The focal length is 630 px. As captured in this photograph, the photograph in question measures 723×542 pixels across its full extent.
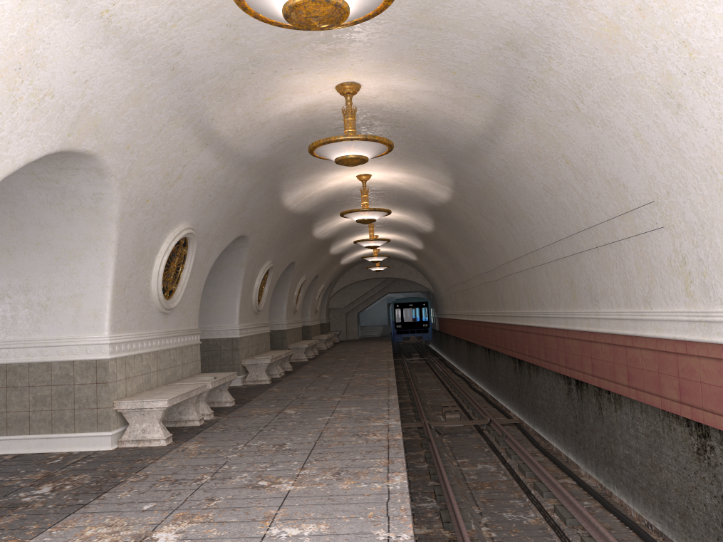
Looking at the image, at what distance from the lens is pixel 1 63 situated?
158 inches

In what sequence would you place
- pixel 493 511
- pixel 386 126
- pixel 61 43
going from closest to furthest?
pixel 61 43
pixel 493 511
pixel 386 126

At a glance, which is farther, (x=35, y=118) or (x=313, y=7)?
(x=35, y=118)

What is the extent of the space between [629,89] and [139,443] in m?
5.89

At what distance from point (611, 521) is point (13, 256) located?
704 centimetres

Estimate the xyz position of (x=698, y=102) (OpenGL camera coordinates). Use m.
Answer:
(2.25, 1.12, -4.22)

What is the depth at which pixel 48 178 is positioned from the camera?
6.08 m

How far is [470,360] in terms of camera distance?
822 inches

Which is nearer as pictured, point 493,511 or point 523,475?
point 493,511

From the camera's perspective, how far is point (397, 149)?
10.2 m

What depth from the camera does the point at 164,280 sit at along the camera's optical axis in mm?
8992

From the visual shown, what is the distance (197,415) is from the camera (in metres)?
8.14

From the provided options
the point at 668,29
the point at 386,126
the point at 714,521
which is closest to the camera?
the point at 668,29

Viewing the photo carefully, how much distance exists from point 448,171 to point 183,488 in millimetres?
7095

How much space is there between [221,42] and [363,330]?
46.7 m

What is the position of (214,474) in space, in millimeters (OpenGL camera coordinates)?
(-1277, -1765, -5473)

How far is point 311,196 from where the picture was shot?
12.9m

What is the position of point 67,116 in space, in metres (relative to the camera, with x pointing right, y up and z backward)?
(-2.30, 1.21, -4.94)

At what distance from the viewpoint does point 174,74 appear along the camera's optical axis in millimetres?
5660

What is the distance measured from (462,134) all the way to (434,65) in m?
1.97

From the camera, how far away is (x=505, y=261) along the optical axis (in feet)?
40.4

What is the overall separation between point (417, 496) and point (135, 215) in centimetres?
485

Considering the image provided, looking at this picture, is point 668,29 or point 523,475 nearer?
point 668,29
